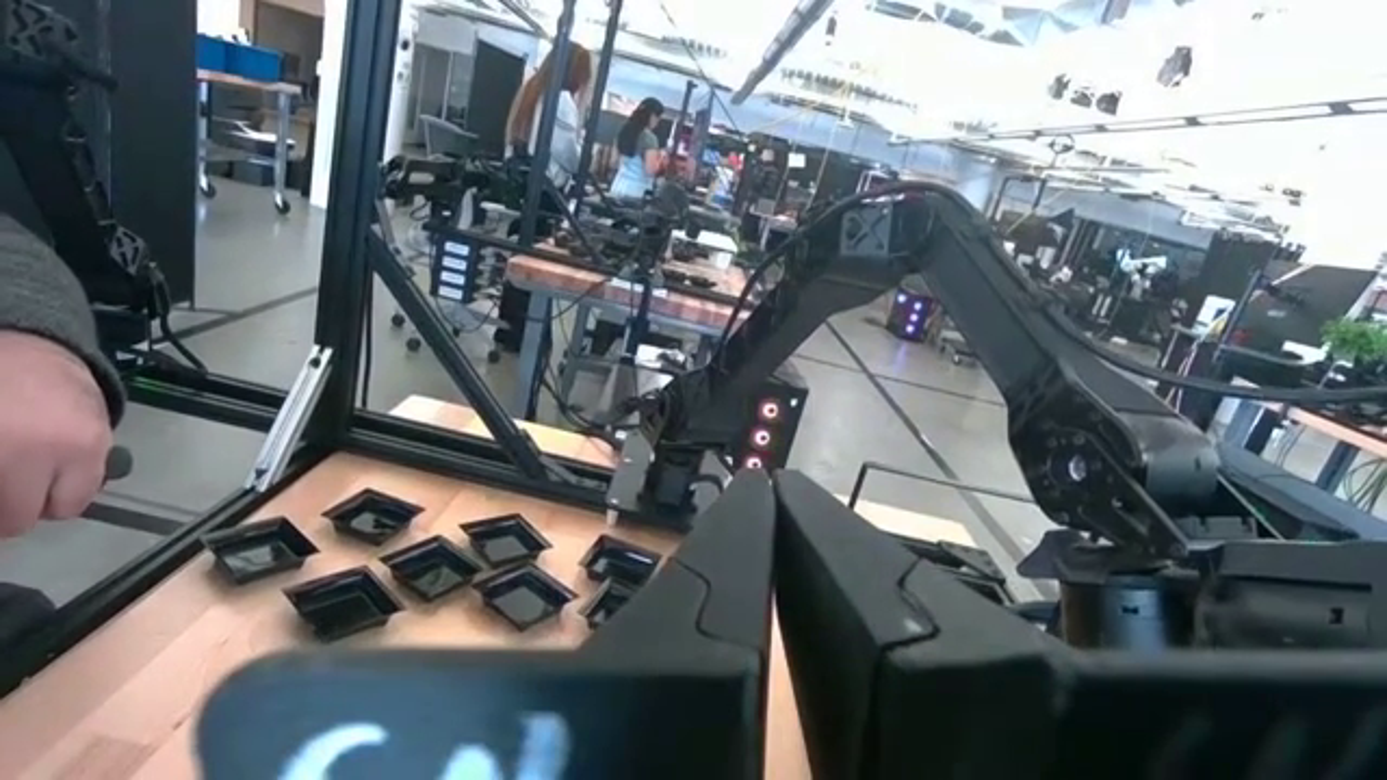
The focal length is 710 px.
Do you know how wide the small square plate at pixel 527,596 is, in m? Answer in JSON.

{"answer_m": 0.060}

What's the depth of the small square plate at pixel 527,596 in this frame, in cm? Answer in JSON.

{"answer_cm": 56.1}

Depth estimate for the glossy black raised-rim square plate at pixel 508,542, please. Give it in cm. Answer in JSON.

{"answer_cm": 62.2}

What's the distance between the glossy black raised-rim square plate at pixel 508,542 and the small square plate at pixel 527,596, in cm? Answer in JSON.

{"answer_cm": 7.5}

